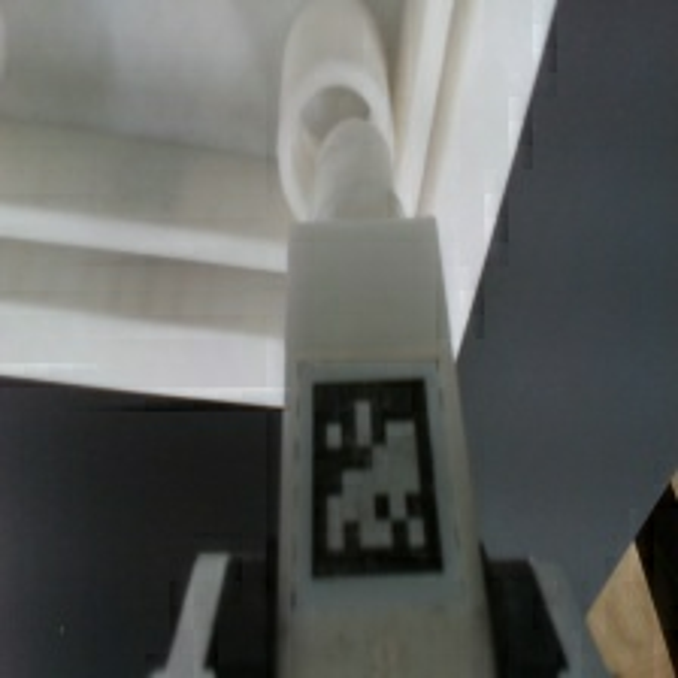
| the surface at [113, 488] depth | 24 centimeters |
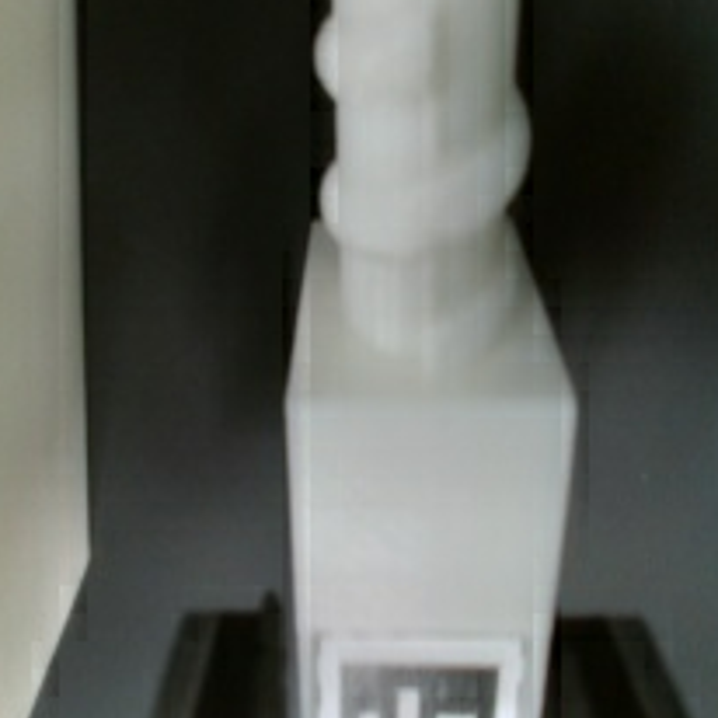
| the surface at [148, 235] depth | 9 centimeters |
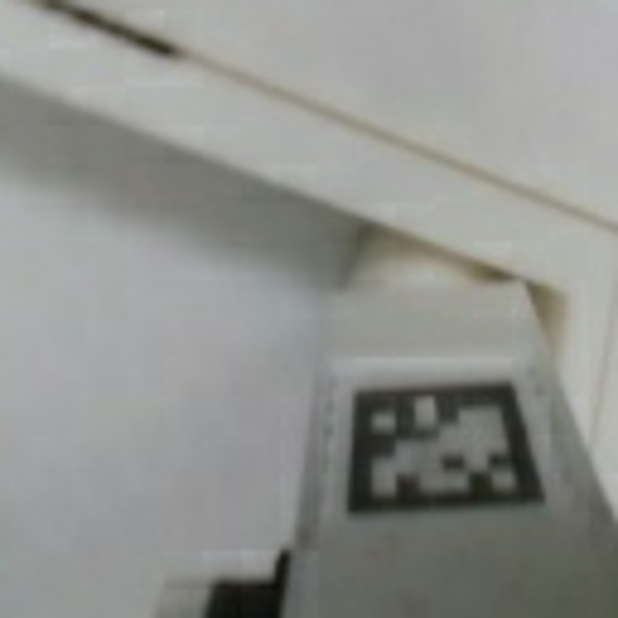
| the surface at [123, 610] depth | 16 centimeters |
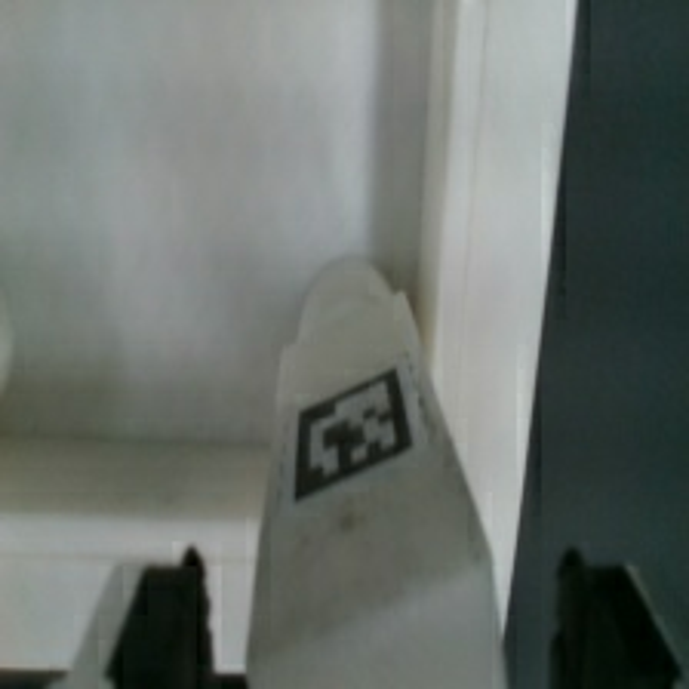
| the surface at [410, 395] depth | 9 centimeters |
